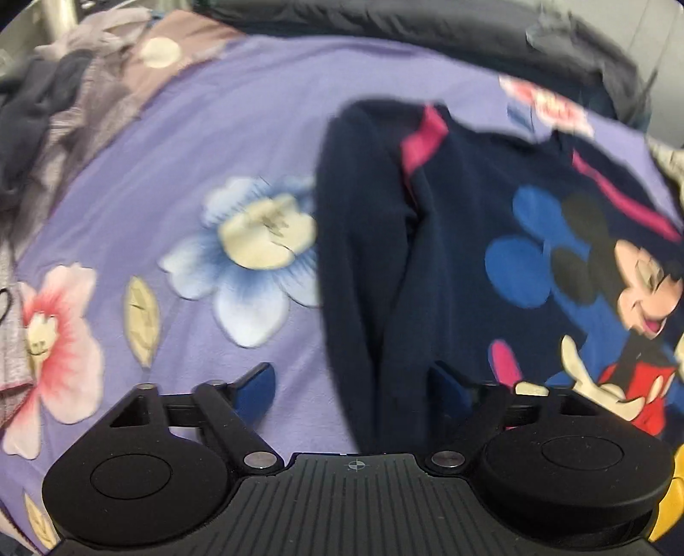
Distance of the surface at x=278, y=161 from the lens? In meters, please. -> 0.239 m
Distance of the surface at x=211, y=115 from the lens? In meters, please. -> 0.267 m
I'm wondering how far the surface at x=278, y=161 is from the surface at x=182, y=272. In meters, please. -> 0.118 m
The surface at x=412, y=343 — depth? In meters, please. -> 0.166 m
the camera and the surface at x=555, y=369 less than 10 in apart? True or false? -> True
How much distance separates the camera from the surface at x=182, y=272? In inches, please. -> 7.5 in
